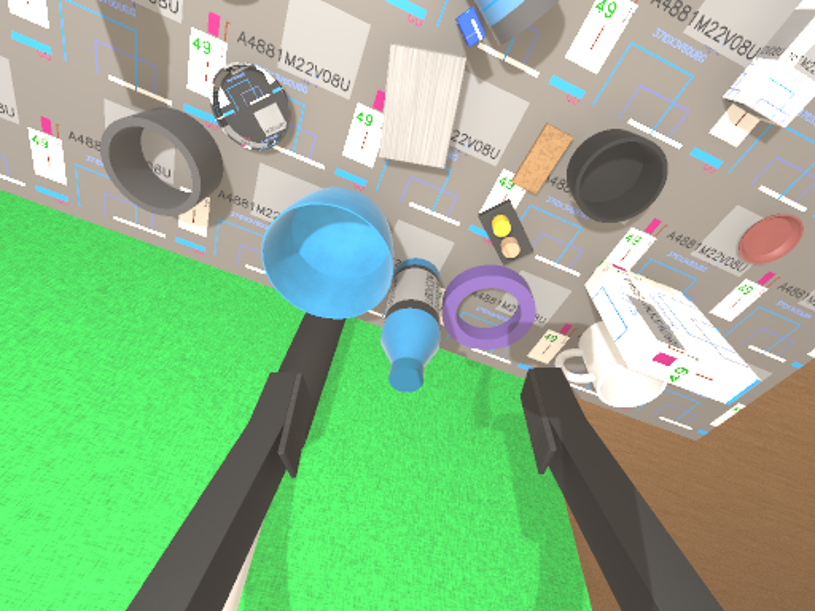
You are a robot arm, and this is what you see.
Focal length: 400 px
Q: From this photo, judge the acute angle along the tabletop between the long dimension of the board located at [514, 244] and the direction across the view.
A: Approximately 59°.
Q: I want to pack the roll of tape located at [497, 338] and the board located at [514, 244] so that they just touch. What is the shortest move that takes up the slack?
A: Approximately 0.7 centimeters.
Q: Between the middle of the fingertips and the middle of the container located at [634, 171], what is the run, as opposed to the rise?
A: Approximately 16.8 centimeters.
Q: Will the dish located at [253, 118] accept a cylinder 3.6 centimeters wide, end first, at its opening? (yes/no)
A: Yes.
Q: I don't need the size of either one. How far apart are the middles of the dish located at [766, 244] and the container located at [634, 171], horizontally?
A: Approximately 19.2 centimeters.
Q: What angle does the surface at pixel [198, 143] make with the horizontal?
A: Approximately 90°.
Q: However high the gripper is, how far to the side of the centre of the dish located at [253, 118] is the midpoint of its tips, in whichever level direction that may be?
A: Approximately 17.3 centimeters.
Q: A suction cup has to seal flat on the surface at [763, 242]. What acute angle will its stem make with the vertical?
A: Approximately 0°.
